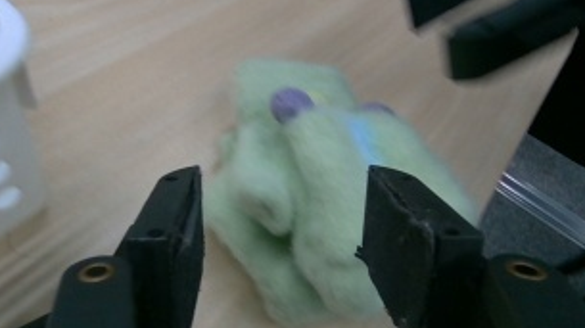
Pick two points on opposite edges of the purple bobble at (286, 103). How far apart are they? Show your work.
Actual span ≈ 1.4 cm
Edge pixels: (271, 112), (305, 94)
Span in the image = √((305 - 271)² + (112 - 94)²) = 38 px
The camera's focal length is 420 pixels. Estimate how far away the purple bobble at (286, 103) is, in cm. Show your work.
Distance from the camera = focal length · actual span / span in the image = 420 · 1.4 / 38 = 15.5 cm
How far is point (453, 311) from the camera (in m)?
0.071
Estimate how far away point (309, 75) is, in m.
0.189
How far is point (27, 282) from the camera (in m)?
0.146
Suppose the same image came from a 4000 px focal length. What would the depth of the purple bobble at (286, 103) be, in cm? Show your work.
Distance from the camera = focal length · actual span / span in the image = 4000 · 1.4 / 38 = 147.4 cm
